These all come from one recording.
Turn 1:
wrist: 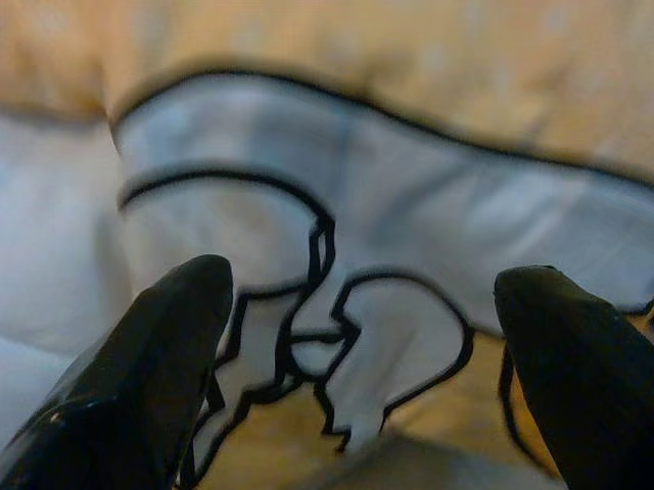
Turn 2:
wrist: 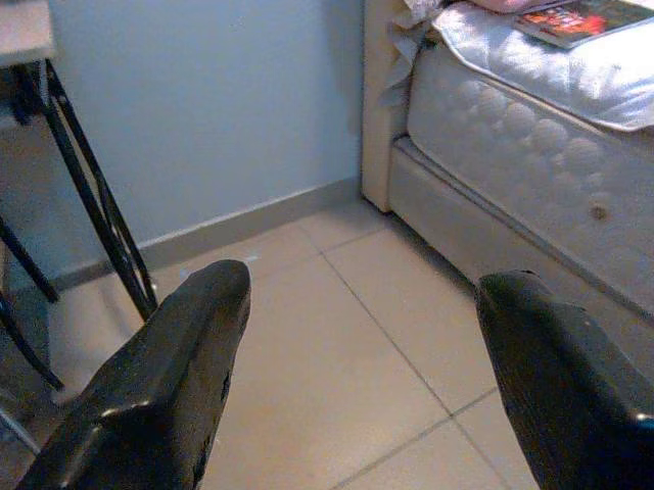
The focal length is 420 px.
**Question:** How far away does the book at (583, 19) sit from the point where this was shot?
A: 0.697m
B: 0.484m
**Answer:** A

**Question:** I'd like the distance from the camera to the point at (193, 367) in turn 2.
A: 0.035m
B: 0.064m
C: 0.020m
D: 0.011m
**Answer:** B

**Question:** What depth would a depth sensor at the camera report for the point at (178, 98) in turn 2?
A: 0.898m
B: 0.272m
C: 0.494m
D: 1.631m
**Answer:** A

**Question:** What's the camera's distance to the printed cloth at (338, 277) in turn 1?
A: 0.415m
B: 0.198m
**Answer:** B

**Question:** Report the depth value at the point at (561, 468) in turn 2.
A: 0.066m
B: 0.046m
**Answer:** A

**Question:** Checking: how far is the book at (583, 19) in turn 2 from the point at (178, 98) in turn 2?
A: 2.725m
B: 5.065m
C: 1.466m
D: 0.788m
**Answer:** D

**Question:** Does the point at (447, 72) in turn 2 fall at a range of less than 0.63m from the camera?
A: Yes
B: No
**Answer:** B

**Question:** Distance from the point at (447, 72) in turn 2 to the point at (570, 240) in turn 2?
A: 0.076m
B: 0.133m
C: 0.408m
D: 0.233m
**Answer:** C

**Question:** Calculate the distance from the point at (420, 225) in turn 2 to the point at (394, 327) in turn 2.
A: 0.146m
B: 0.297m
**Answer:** B

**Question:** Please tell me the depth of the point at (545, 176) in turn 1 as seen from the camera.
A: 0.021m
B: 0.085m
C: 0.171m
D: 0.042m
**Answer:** C

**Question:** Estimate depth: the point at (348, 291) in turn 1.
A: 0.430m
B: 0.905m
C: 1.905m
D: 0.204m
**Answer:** D

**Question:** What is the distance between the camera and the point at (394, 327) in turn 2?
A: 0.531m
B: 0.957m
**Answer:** B

